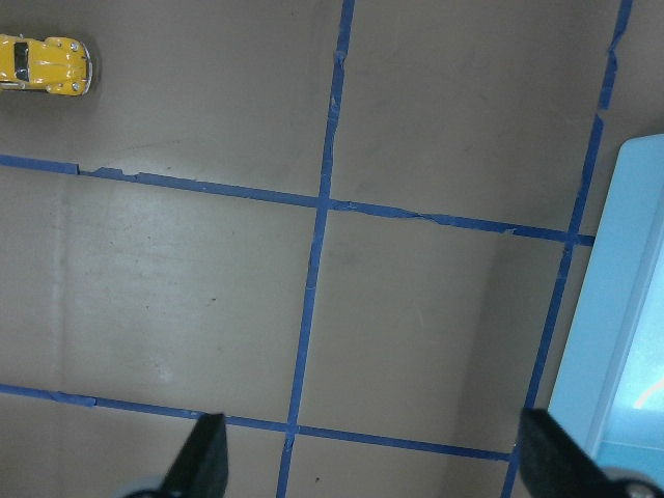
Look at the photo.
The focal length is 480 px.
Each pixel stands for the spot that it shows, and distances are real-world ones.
Point (132, 328) lies at a distance from point (25, 362) of about 0.123 metres.
The camera depth at point (648, 181) is 0.392 metres.
Measured in 3D, the distance from point (440, 112) to point (18, 341) is 0.477 metres.
The distance from the camera to point (302, 278) comes out to 0.471 metres.
Along the camera's viewing axis, point (25, 362) is 0.498 metres out.
The distance from the camera to point (440, 112) is 0.435 metres.
In the real scene, point (302, 278) and point (403, 177) are separated by 0.136 metres, point to point.
In this image, the depth of point (403, 177) is roughly 0.448 metres.
